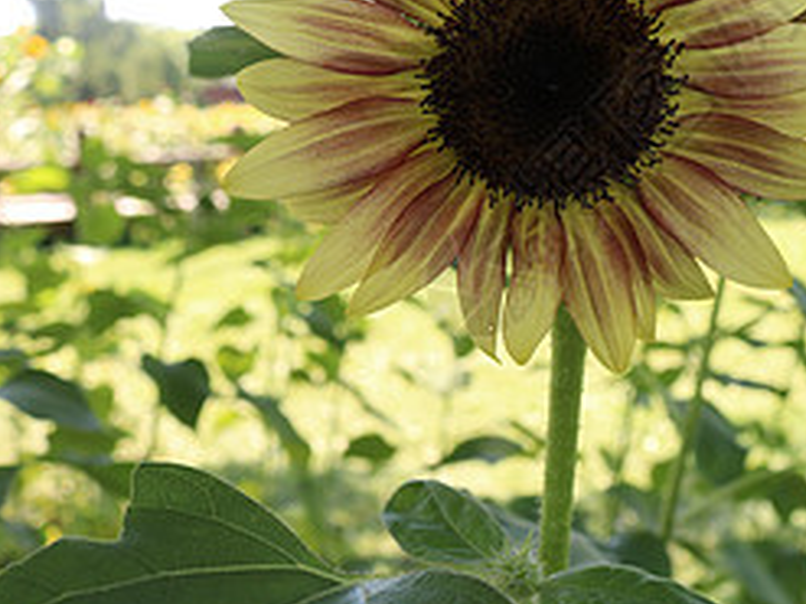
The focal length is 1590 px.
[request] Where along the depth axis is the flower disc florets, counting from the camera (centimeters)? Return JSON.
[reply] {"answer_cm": 36.9}
